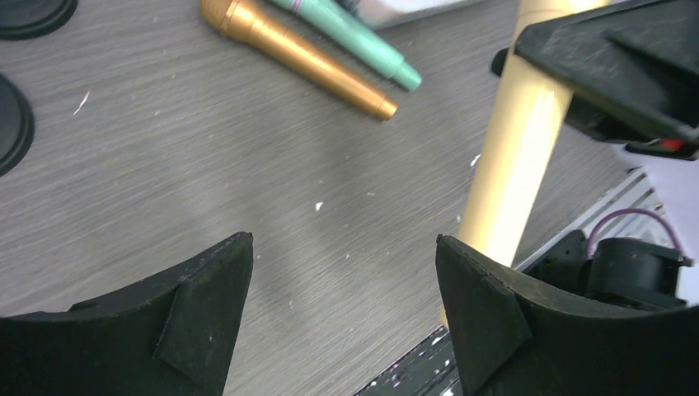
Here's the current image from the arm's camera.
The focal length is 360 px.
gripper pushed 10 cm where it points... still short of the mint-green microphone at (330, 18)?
yes

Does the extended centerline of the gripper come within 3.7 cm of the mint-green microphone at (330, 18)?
no

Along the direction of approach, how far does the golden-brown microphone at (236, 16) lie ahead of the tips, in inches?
approx. 11.0 in

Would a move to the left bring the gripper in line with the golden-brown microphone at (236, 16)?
yes

